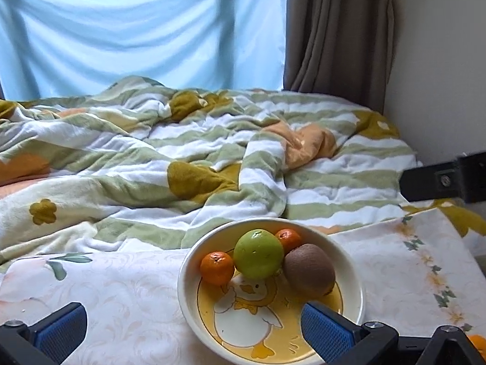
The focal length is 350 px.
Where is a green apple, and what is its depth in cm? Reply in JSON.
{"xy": [258, 251], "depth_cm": 34.5}
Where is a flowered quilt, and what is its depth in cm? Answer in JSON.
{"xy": [138, 166], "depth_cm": 80.1}
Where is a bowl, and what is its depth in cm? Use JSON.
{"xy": [263, 316], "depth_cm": 33.8}
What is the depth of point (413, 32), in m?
0.899
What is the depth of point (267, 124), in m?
0.969
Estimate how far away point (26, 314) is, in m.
0.347
